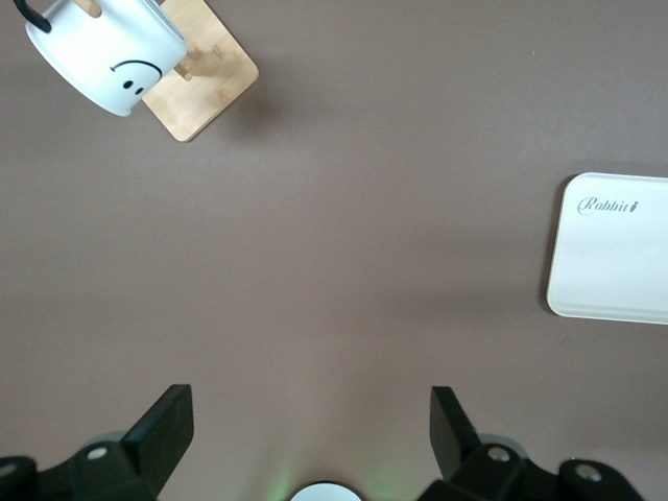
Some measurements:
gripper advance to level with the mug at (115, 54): 170 millimetres
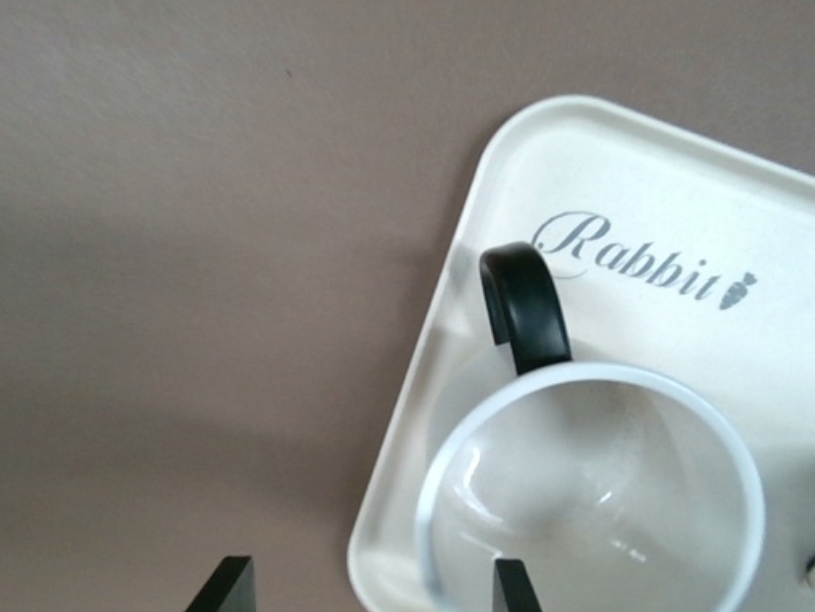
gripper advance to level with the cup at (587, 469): 93 millimetres
